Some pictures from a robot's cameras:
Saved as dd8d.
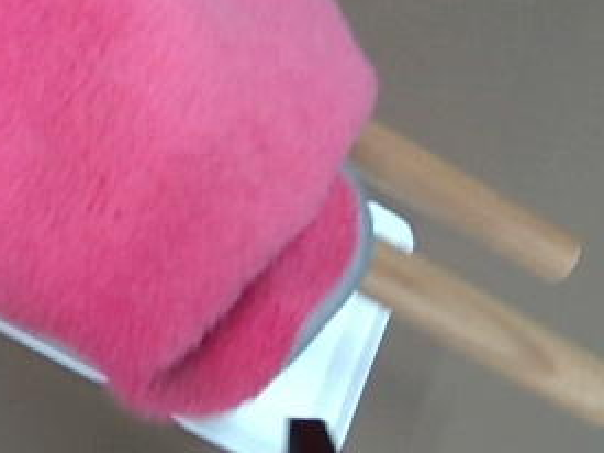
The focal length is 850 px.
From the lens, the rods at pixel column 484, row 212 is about 24 centimetres away.
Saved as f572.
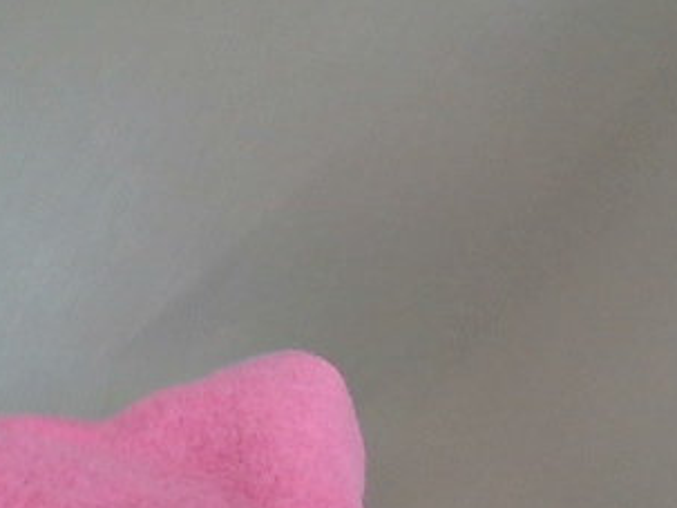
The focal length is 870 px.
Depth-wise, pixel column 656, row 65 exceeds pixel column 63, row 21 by 12 centimetres.
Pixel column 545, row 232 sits 43 centimetres from the camera.
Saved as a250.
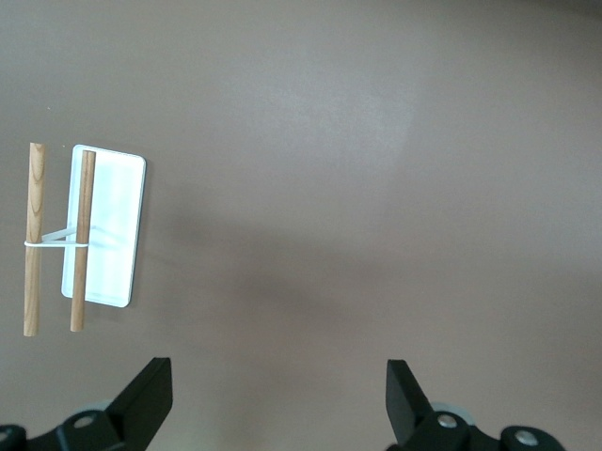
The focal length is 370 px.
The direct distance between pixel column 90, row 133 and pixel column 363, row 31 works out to 42 centimetres.
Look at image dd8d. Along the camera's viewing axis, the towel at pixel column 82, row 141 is 12 centimetres out.
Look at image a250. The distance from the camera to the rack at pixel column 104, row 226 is 55 centimetres.
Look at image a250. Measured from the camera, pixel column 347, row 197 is 54 centimetres away.
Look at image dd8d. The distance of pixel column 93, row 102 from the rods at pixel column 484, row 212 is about 14 centimetres.
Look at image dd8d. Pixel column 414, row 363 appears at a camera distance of 33 centimetres.
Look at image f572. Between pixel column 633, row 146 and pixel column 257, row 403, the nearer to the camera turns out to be pixel column 257, row 403.
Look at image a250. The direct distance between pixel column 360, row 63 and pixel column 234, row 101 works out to 18 centimetres.
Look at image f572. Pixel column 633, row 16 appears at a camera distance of 49 centimetres.
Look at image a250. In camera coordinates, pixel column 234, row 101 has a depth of 52 centimetres.
